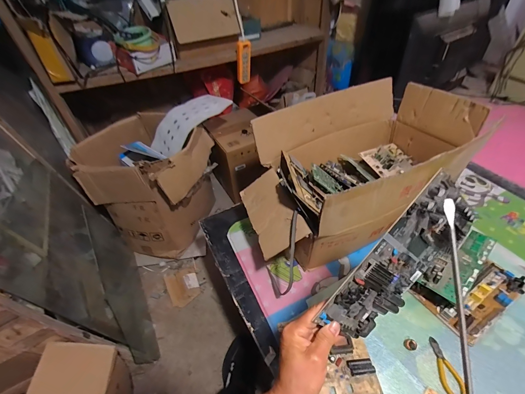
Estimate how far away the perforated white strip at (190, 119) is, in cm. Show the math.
Endpoints: (153, 149), (214, 95)
True size: about 33.8 cm
Apparent size = sqrt((214 - 153)^2 + (149 - 95)^2) = 81 px
Focal length: about 250 px
Depth = focal length * true size / apparent size = 250 * 33.8 / 81 = 104.3 cm
